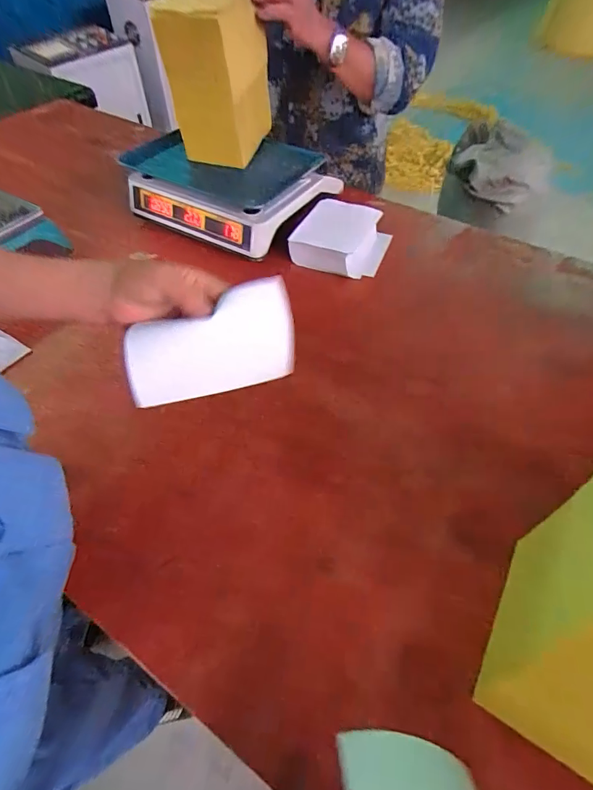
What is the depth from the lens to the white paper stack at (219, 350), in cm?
39.0
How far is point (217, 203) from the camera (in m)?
0.78
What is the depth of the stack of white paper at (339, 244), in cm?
76.2
